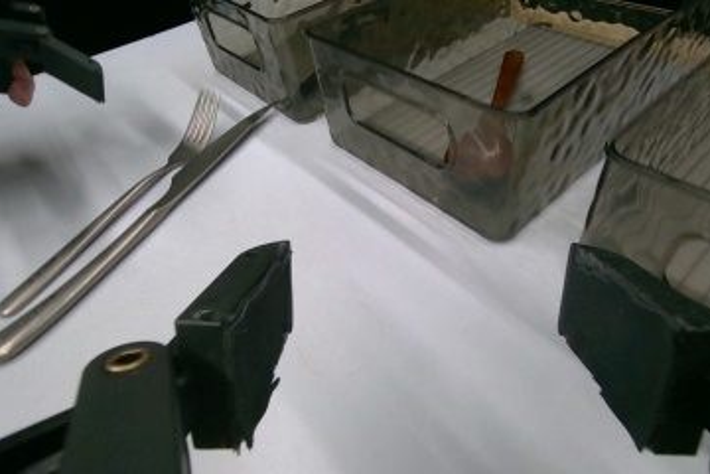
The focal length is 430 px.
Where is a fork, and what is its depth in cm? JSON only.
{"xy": [16, 301], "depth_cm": 23.0}
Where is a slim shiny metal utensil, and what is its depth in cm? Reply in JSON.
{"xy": [16, 336], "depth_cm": 21.3}
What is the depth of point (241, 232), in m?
0.25
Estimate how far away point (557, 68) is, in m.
0.34
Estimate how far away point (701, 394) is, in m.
0.07
